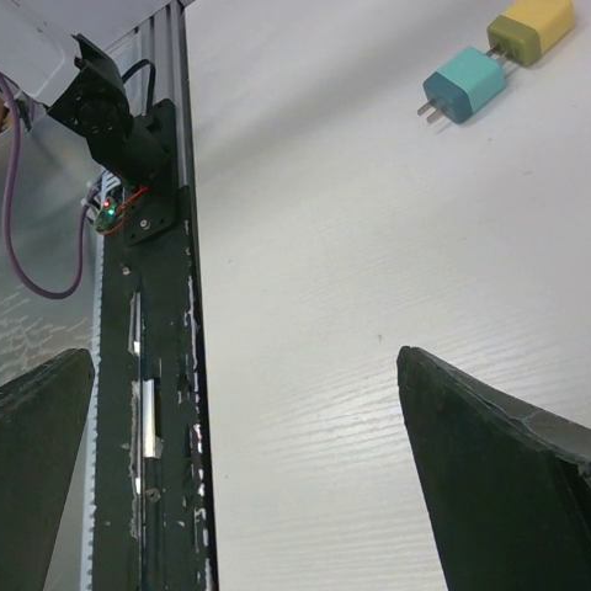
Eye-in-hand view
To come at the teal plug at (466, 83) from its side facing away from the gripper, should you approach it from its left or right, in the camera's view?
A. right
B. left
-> A. right
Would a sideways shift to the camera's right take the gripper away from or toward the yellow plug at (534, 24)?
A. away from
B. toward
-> B. toward
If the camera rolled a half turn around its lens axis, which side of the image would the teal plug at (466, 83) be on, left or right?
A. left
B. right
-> A. left
